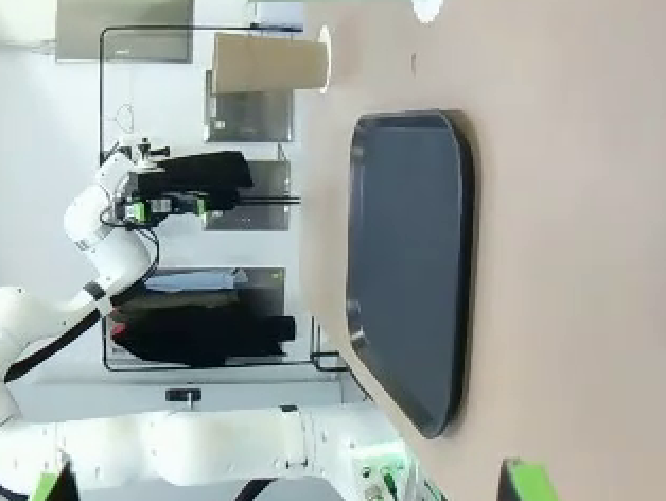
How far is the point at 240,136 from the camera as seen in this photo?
444.6cm

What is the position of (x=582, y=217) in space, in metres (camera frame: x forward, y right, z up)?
(0.403, 0.135, 0.018)

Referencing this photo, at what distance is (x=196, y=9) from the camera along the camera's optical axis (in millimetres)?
4336

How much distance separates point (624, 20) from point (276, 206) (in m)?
4.12

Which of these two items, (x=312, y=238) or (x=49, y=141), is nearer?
(x=312, y=238)

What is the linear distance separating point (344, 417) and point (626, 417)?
0.81 meters

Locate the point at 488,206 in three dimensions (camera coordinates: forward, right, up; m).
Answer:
(0.531, 0.109, 0.030)

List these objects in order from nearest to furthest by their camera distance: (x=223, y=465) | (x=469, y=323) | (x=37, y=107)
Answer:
(x=469, y=323) → (x=223, y=465) → (x=37, y=107)

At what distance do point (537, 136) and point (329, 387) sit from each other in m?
4.17

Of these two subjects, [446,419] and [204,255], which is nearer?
[446,419]

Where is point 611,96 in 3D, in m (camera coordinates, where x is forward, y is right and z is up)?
(0.367, 0.141, 0.077)

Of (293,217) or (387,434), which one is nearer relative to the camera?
(387,434)

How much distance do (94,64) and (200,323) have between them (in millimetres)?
1634

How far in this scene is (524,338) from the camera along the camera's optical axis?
471 millimetres

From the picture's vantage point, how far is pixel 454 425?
1.940ft

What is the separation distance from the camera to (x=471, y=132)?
558 millimetres

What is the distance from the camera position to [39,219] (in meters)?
4.26

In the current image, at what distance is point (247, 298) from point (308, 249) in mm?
3114

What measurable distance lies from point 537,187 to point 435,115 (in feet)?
0.50

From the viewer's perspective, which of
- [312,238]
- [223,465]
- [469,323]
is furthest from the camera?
[312,238]

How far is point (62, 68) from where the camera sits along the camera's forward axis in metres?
4.23

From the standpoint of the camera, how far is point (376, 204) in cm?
80.9

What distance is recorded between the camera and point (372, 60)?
82.7 centimetres
